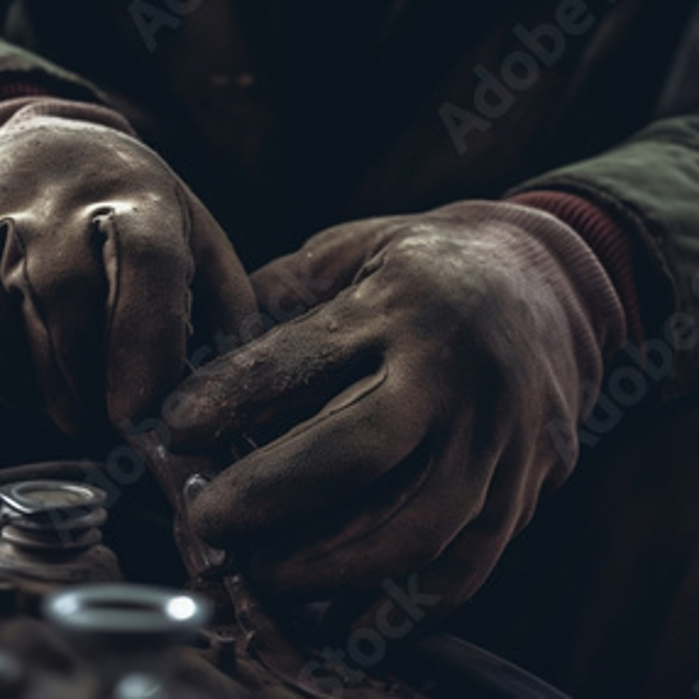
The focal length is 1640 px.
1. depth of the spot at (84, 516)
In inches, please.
23.6
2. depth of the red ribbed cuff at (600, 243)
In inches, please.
31.7
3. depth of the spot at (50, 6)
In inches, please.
42.0
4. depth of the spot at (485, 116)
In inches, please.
42.0
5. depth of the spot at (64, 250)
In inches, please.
25.4
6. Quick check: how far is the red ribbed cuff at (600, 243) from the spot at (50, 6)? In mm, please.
431
